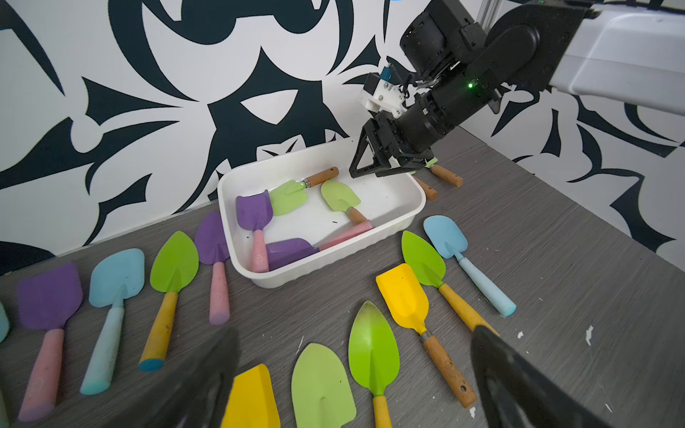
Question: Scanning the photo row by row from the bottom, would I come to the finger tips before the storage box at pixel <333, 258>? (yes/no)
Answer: Yes.

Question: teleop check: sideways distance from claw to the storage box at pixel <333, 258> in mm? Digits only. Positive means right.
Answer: -26

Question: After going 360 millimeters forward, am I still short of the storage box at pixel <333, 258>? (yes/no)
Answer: No.

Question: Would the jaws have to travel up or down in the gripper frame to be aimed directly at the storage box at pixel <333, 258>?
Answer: down

